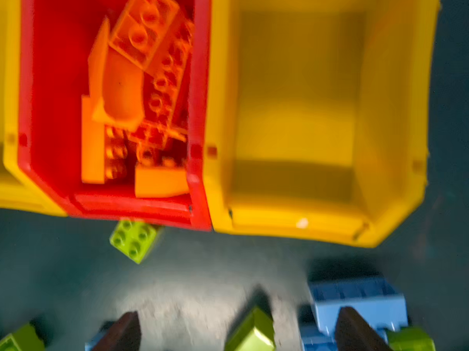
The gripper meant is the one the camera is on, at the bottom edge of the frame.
Q: What distance lies between the yellow bin @ <390, 122> and the tips of the gripper in inches?
A: 5.6 inches
Q: Tell me if the red bin @ <44, 82> is further right than the fingers.
A: no
Q: To point directly at the red bin @ <44, 82>, which way does the arm need to shift in the wrist camera view, upward or downward?
A: up
Q: How far does the red bin @ <44, 82> lie from the point of view of this shot in inches?
A: 6.6 inches
